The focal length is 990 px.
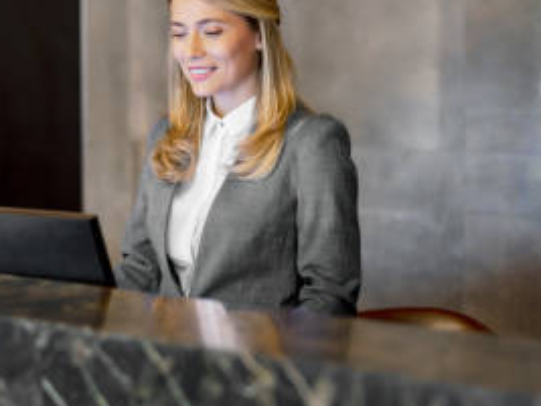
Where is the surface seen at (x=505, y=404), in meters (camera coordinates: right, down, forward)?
(0.23, 0.20, 0.98)

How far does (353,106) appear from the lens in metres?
3.96

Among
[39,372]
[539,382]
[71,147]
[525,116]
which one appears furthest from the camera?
[71,147]

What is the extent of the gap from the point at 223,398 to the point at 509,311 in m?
2.83

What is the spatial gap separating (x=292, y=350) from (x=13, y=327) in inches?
15.1

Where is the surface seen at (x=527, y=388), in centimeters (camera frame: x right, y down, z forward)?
(25, 18, 99)

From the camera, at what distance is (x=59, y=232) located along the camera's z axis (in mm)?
1613

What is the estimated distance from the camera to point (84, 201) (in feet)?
15.1

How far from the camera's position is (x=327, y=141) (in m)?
2.32

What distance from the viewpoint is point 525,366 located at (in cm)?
110

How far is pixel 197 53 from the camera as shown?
239cm

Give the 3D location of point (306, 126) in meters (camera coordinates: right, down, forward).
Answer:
(0.09, -0.18, 2.36)

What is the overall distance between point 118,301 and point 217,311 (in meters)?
0.16

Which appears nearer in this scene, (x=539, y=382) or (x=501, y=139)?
(x=539, y=382)

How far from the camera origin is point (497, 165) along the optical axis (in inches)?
147

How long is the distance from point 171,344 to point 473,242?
110 inches

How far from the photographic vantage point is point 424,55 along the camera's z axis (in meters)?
3.82

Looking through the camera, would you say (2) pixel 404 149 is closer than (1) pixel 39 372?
No

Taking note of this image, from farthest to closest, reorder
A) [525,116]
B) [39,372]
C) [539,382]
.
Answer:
[525,116], [39,372], [539,382]

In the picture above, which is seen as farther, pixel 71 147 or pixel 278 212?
pixel 71 147

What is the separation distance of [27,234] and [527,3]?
254 cm

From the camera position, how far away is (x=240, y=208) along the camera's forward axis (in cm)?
236

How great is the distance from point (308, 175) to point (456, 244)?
5.42 feet
